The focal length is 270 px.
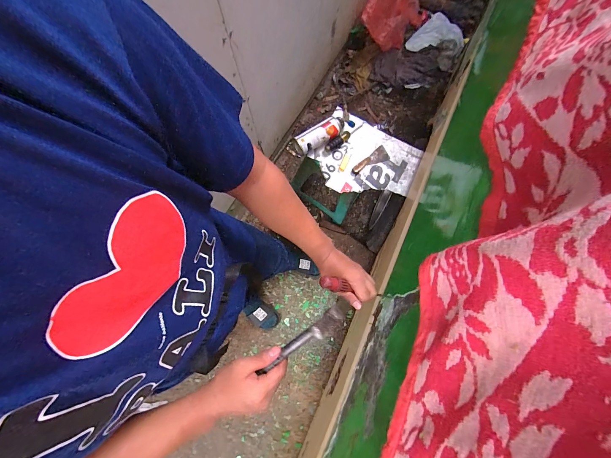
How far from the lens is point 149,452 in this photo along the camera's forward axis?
0.326 m

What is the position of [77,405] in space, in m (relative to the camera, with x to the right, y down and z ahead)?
(-0.174, 0.134, 0.205)

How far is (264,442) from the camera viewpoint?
1157 mm

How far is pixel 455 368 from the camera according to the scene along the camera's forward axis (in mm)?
305

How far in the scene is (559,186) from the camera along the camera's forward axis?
296 mm

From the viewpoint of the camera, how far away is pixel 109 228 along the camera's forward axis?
188mm

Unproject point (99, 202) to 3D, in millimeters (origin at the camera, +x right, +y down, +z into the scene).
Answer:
(-137, -18, 179)

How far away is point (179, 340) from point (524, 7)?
145.0cm

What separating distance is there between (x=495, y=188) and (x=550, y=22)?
1.044 ft

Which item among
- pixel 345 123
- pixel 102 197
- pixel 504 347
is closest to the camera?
pixel 102 197

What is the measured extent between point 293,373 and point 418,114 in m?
1.416

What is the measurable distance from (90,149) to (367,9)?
1.486 m

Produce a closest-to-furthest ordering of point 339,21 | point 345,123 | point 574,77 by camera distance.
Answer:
point 574,77, point 345,123, point 339,21

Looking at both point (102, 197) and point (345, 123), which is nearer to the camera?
point (102, 197)

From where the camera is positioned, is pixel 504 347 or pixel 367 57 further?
pixel 367 57

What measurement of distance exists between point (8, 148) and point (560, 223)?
36.0 cm

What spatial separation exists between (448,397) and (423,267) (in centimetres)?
15.3

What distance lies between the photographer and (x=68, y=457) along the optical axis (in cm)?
22.1

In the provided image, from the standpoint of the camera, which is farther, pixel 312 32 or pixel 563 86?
pixel 312 32

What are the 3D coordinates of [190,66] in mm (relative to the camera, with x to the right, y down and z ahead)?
(-112, -159, 264)

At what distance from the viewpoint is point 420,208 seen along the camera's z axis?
915 mm

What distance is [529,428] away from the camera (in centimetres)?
21.9

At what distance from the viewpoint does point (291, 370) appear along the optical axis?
4.027 ft
